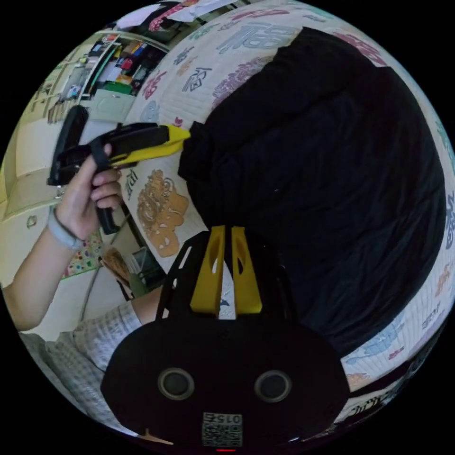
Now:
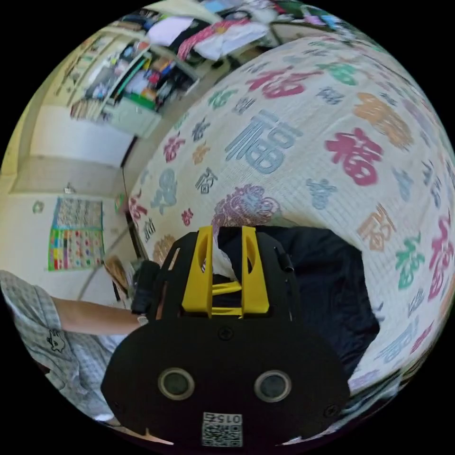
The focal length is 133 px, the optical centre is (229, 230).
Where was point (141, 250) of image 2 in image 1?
[143, 240]
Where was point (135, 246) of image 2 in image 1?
[136, 236]
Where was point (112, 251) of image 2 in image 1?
[111, 245]
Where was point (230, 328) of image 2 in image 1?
on the gripper
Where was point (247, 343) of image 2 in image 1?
on the gripper
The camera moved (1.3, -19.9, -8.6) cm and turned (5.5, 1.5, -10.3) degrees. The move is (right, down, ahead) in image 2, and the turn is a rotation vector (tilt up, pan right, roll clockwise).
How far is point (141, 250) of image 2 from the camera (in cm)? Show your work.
In image 1: (143, 240)
Lens distortion: too large to triangulate
Depth ≈ 136.8 cm
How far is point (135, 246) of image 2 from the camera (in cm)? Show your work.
In image 1: (136, 236)
Lens distortion: too large to triangulate
Depth ≈ 137.7 cm
